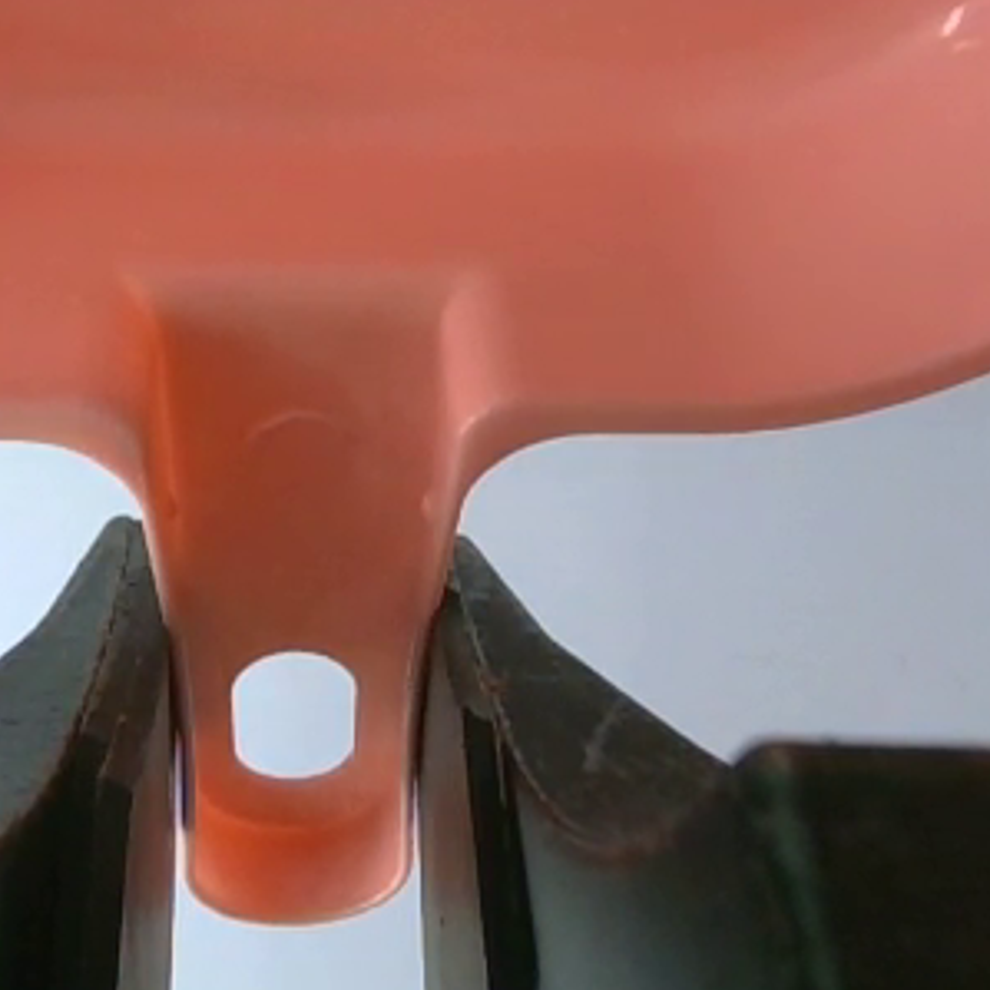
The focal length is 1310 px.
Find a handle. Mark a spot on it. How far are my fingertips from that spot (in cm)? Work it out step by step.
Where the fingertips would meet: pixel (301, 544), depth ≈ 14.9 cm
Handle: pixel (302, 461), depth ≈ 10.8 cm
Forward = object depth - fingertip depth = 10.8 - 14.9 = -4.1 cm
Right of the fingertips ≈ 0.1 cm
Down from the fingertips ≈ -1.2 cm
Distance = √(forward² + right² + down²) = √((-4.1)² + 0.1² + (-1.2)²) = 4.3 cm
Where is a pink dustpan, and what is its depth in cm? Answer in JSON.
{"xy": [302, 48], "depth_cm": 11.3}
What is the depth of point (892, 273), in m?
0.10
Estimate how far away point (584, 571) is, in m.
0.54
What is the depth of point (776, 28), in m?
0.11
